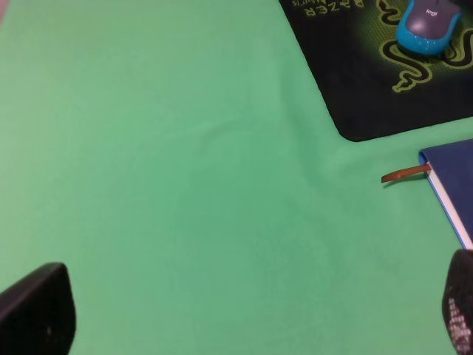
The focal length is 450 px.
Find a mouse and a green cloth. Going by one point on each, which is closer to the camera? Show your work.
Mouse: pixel (424, 31), depth ≈ 46.8 cm
Green cloth: pixel (178, 164), depth ≈ 42.2 cm
Comparison: 42.2 < 46.8
Answer: green cloth
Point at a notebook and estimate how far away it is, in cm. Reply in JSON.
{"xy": [447, 163], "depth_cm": 40.5}
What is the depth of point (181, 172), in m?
0.42
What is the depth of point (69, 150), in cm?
43.3
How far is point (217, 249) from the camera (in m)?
0.38
